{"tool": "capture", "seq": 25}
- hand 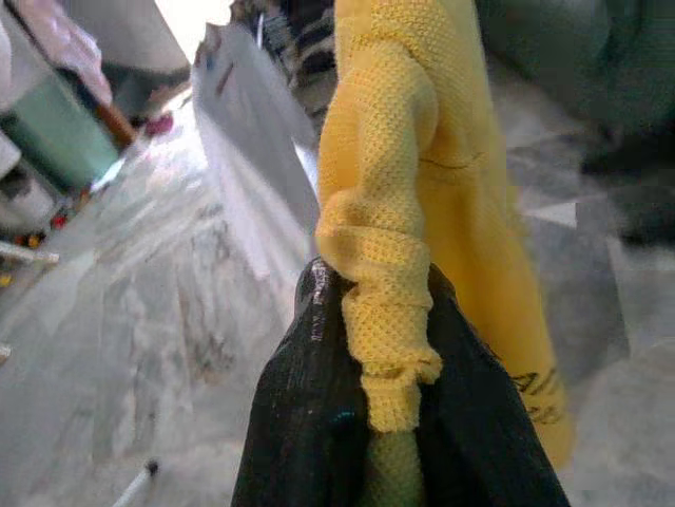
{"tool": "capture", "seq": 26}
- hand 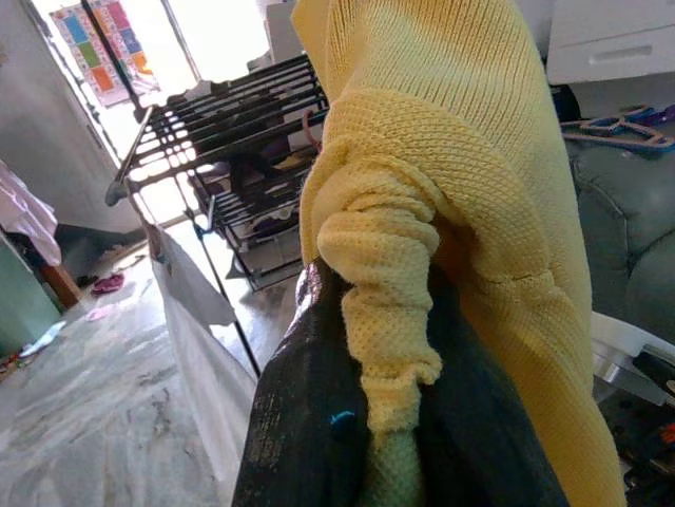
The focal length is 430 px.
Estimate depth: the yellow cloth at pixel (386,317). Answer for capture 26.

6 centimeters.

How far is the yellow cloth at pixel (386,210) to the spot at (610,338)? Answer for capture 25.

105 centimeters.

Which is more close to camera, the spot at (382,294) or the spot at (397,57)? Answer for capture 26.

The spot at (382,294).

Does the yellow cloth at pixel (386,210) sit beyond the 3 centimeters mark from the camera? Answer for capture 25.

Yes.

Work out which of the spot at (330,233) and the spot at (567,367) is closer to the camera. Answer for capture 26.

The spot at (330,233).

